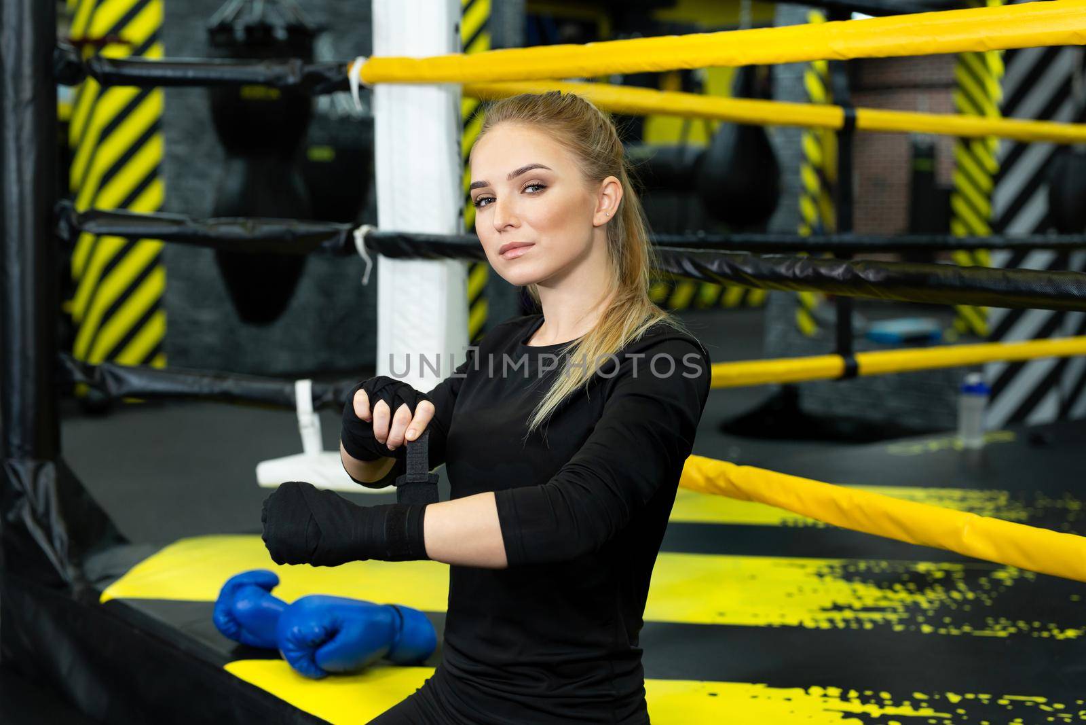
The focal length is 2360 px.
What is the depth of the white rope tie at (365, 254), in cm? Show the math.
Edge pixels: (366, 224), (362, 285)
Physical size ≈ 10.9 cm
Size in pixels = √((366 - 362)² + (285 - 224)²) = 61 px
Distance = focal length · physical size / size in pixels = 2360 · 10.9 / 61 = 421.7 cm
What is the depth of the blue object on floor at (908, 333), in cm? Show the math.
Edge pixels: (864, 334), (943, 330)
Physical size ≈ 36.9 cm
Size in pixels = √((943 - 864)² + (334 - 330)²) = 79 px
Distance = focal length · physical size / size in pixels = 2360 · 36.9 / 79 = 1102.3 cm
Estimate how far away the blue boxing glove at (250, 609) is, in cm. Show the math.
Edge pixels: (256, 569), (256, 648)
Physical size ≈ 13.0 cm
Size in pixels = 648 - 569 = 79 px
Distance = focal length · physical size / size in pixels = 2360 · 13.0 / 79 = 388.4 cm
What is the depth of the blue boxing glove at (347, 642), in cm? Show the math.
Edge pixels: (276, 637), (437, 637)
Physical size ≈ 25.2 cm
Size in pixels = 437 - 276 = 161 px
Distance = focal length · physical size / size in pixels = 2360 · 25.2 / 161 = 369.4 cm
